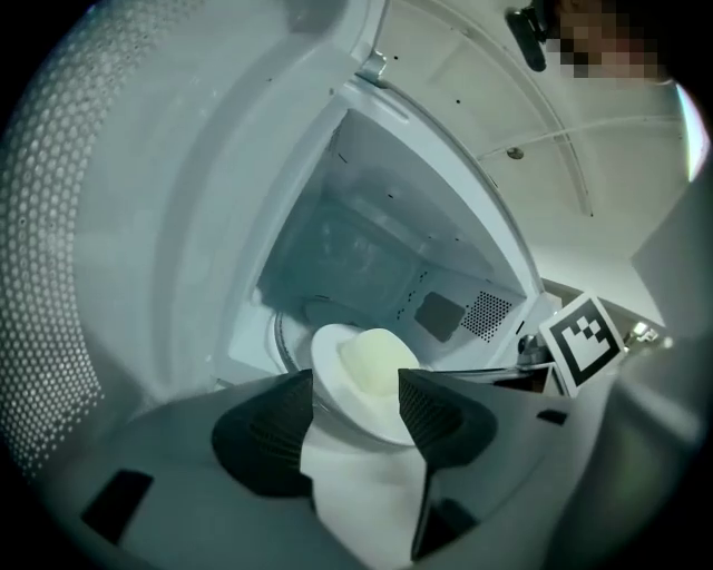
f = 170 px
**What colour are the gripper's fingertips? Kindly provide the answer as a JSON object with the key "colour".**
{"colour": "black"}

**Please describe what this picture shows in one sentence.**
A wide-angle view shows a gripper with black fingers at a white dish holding a pale, rounded item, in front of an open microwave, with a black-and-white square marker to the right.

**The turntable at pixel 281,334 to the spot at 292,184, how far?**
124 millimeters

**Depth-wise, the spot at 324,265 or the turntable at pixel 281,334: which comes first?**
the turntable at pixel 281,334

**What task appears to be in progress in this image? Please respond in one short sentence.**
A gripper appears to be placing a dish into a microwave or taking it out.

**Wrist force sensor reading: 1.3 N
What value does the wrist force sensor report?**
1.3 N

